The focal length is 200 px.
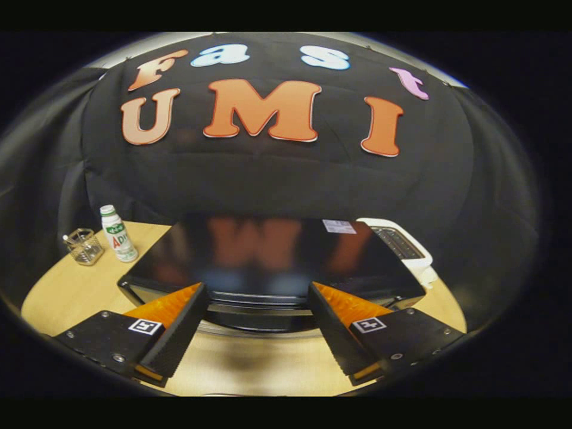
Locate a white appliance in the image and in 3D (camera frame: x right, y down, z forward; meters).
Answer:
(399,242), at (0.303, 0.078, 0.448)

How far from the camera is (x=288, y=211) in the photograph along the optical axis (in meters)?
0.848

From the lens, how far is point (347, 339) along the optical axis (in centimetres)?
7.7

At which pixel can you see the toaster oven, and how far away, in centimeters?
[270, 262], 23.8 centimeters

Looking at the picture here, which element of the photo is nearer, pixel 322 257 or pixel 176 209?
pixel 322 257

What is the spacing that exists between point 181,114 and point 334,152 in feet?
2.209

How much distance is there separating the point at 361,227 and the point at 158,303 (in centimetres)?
37.0

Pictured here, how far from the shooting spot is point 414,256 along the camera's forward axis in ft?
1.230

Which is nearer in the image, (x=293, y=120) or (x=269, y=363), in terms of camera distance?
(x=269, y=363)

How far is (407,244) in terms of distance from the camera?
1.439ft

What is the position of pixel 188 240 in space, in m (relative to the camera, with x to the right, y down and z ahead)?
(-0.144, 0.044, 0.261)

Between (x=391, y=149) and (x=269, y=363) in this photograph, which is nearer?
(x=269, y=363)

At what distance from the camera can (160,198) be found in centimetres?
80.5

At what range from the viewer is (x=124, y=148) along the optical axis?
679mm

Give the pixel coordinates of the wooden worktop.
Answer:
(68, 297)

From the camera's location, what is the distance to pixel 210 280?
7.44 inches

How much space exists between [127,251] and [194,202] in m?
0.456

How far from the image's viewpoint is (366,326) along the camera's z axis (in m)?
0.080

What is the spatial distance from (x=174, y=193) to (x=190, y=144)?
10.85 inches

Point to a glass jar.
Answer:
[83, 245]

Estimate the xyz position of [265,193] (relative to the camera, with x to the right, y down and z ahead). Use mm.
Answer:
(-85, -102, 812)
